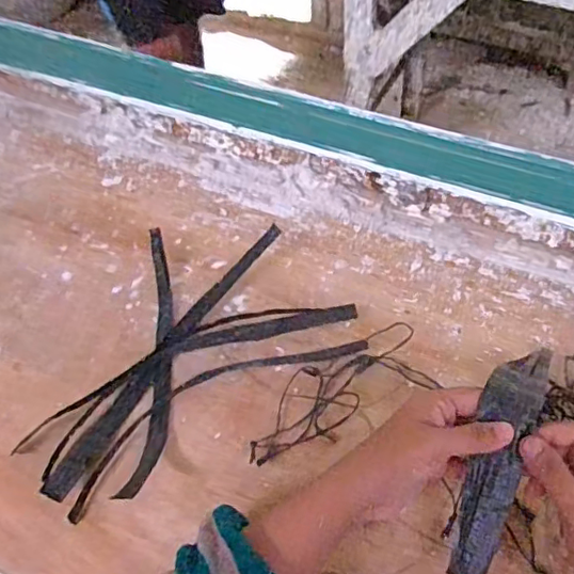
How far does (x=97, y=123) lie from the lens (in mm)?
791

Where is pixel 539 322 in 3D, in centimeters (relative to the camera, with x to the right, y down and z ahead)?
(24.4, 3.5, 54.3)

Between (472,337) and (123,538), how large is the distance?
33.6cm

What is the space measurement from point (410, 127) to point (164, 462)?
1.513 feet

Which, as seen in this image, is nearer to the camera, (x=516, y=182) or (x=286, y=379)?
(x=286, y=379)

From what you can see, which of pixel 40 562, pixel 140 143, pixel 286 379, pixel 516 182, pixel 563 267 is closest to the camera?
pixel 40 562

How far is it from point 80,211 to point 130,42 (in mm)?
1048

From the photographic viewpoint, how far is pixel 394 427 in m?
0.383

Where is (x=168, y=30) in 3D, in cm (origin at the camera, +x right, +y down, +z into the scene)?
(-29.9, -66.6, 162.7)

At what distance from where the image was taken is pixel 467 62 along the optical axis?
2350 mm

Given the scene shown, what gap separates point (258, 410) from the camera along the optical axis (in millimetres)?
501

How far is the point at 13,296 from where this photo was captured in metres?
0.599

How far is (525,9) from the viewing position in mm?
2194

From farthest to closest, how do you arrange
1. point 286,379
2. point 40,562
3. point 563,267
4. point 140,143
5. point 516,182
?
point 140,143 → point 516,182 → point 563,267 → point 286,379 → point 40,562

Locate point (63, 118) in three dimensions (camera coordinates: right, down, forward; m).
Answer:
(-0.279, -0.212, 0.807)

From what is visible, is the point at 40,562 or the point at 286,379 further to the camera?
the point at 286,379

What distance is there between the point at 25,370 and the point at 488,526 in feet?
1.313

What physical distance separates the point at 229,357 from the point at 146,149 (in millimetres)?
343

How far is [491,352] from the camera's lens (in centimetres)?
52.7

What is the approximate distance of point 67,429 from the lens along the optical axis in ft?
1.596

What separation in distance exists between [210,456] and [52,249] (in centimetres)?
29.9

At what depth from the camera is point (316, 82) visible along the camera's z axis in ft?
8.269
